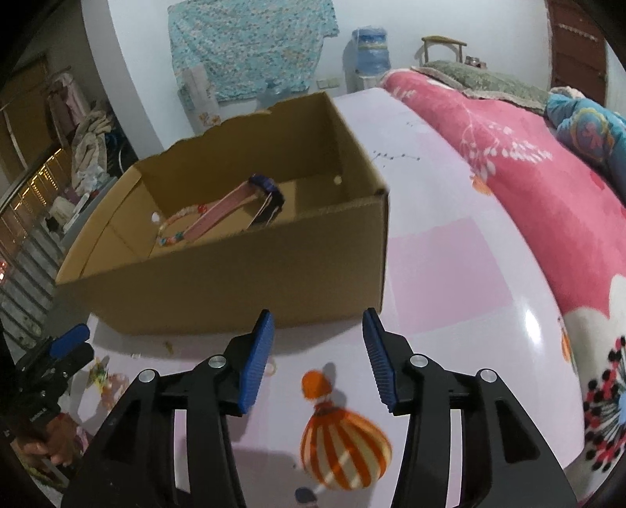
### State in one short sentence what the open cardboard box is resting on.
The box is resting on a white table with printed pictures on it.

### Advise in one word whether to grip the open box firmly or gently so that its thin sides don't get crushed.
Gently

### depth of the spot @ (222,211)
(in meters) Answer in JSON.
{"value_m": 0.290}

### Depth reading at point (393,238)? (in meters) Answer in JSON.
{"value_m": 0.220}

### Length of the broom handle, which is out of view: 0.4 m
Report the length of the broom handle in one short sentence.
The broom handle is 0.4 m long.

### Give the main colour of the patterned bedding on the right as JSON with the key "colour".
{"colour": "pink"}

